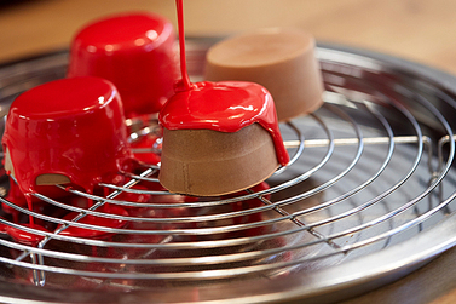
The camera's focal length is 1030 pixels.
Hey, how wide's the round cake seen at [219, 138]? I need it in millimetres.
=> 70 mm
